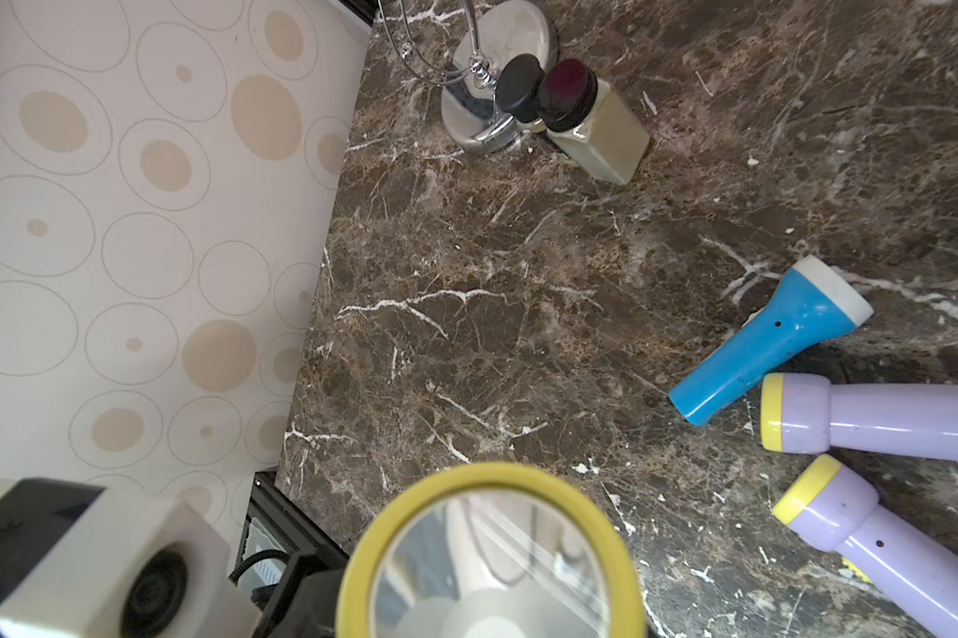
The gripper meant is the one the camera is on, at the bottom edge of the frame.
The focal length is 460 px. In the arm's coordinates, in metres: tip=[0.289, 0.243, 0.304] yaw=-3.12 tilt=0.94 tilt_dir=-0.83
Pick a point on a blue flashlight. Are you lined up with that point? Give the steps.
Blue flashlight: pixel (767, 345)
Where the gripper would land if it went straight down: (753, 517)
Gap right in the picture ≈ 0.024 m
Gap up in the picture ≈ 0.100 m
Picture right, in the arm's axes = (cos(yaw), sin(yaw)) = (cos(-3.12), sin(-3.12)) = (-1.000, -0.022)
Picture up, in the arm's axes = (-sin(yaw), cos(yaw)) = (0.022, -1.000)
Move = gap right × picture right + gap up × picture up = 0.024 × (-1.000, -0.022) + 0.100 × (0.022, -1.000) = (-0.022, -0.101) m
Target = tip + move = (0.289, 0.243) + (-0.022, -0.101) = (0.267, 0.142) m
Length of the move = √((-0.022)² + (-0.101)²) = 0.103 m
Lined up (within 0.02 m)? 0.103 ≥ 0.02, so no
